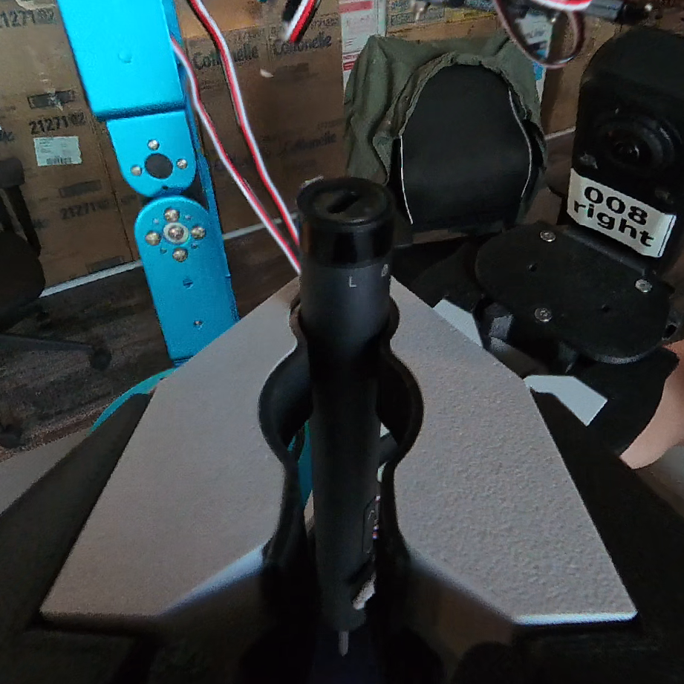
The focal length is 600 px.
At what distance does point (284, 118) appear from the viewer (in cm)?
264.3

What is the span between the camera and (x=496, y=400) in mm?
93

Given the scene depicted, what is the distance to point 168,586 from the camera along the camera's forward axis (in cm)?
6.8

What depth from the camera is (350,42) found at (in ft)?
8.63

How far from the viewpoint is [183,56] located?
17.1cm

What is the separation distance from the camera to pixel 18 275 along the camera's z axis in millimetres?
1729

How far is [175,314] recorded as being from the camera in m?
0.21

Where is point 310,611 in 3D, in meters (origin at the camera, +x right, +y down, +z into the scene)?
(-0.013, 0.116, 0.259)

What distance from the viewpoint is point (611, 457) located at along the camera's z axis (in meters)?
0.08

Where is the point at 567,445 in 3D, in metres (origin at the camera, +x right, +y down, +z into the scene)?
(0.032, 0.015, 0.085)

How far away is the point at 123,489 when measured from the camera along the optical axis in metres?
0.08

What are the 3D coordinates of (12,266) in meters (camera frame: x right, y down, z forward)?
(-0.967, -0.220, 1.774)
